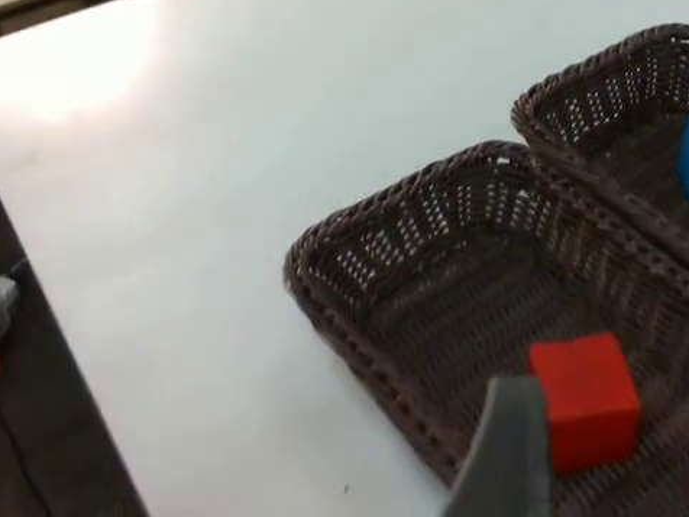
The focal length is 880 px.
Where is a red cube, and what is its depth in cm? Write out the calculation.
Location: (594, 401)
Endpoints: (575, 338), (603, 463)
Span in the image = √((603 − 575)² + (463 − 338)²) = 128 px
Real span ≈ 6.7 cm
Distance = focal length × real span / span in the image = 880 × 6.7 / 128 = 46.1 cm
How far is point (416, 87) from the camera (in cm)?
75.2
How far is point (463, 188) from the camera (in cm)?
59.4
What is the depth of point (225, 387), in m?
0.536
